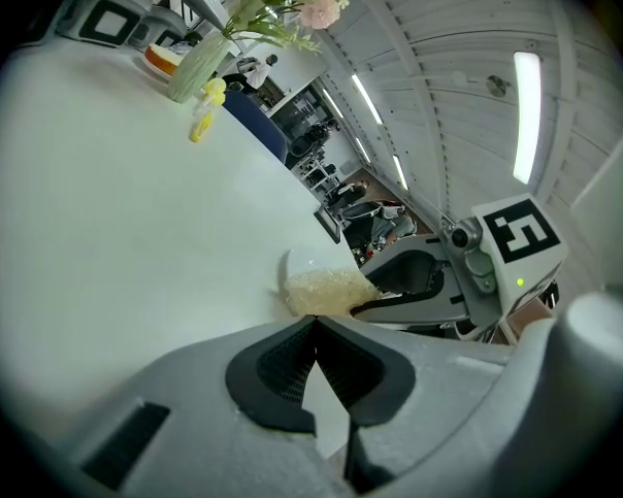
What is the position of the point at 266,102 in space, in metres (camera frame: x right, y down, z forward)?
(-1.278, -4.047, 3.216)

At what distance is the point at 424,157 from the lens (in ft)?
9.00

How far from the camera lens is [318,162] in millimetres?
4353

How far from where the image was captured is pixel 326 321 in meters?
0.10

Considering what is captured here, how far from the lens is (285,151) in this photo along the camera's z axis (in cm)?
47.9

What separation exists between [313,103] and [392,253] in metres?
5.62

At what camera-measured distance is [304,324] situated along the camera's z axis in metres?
0.10

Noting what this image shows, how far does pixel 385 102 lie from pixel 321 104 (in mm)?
2089

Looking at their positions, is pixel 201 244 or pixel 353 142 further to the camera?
pixel 353 142

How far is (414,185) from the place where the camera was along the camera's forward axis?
3918 mm

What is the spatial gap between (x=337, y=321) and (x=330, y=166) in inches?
192.42

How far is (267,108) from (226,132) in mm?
4943

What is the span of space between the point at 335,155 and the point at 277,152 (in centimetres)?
466.7

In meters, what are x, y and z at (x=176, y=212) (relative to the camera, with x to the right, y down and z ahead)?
(-0.104, -0.026, 0.096)

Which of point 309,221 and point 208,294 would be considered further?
point 309,221

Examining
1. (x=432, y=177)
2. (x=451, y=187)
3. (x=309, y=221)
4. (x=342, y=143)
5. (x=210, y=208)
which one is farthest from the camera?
(x=342, y=143)

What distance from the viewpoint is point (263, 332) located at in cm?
8.2

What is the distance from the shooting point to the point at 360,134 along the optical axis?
400.0cm

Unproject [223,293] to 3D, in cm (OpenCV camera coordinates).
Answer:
(-6.2, 3.2, 10.1)

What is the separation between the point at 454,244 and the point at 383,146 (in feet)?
16.55

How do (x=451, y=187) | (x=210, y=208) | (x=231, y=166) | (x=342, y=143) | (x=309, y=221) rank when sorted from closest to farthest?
(x=210, y=208), (x=231, y=166), (x=309, y=221), (x=451, y=187), (x=342, y=143)

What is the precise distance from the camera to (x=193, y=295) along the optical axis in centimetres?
8.2

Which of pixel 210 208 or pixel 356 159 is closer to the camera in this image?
pixel 210 208
